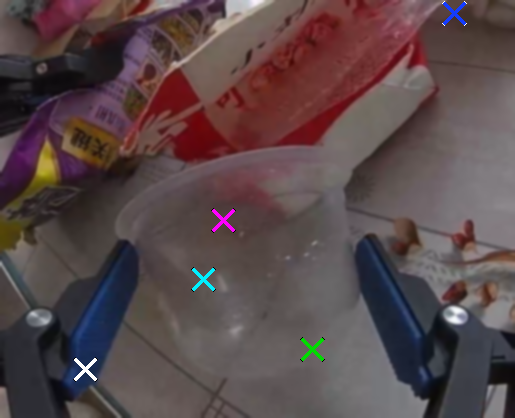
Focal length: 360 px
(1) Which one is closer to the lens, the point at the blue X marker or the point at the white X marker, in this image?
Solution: The point at the white X marker is nearer the lens.
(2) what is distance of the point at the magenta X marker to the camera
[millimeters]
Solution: Maybe 101 mm.
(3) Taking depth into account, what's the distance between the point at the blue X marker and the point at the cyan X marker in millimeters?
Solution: Looks like 223 mm.
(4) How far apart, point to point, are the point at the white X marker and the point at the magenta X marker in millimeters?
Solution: roughly 54 mm
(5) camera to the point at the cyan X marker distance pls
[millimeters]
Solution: Maybe 106 mm.
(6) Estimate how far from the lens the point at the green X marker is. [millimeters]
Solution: About 115 mm from the camera.
